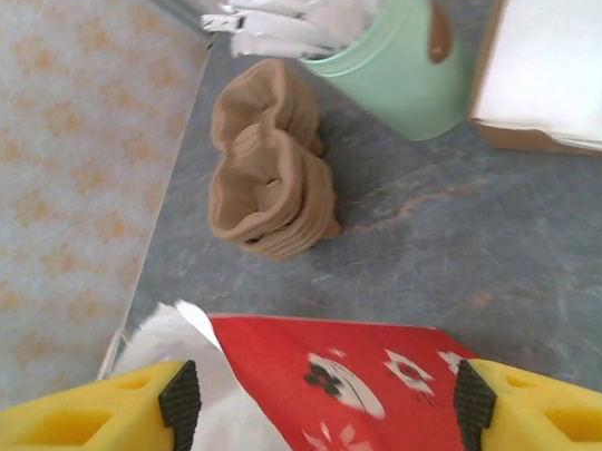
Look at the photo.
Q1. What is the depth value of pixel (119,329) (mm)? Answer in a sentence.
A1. It's about 802 mm away.

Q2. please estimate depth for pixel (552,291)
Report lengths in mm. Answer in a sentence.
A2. It's about 321 mm away.

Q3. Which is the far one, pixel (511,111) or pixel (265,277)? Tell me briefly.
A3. Looks like pixel (265,277).

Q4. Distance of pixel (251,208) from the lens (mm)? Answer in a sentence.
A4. Its depth is about 450 mm.

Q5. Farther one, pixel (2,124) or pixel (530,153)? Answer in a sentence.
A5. I think pixel (2,124).

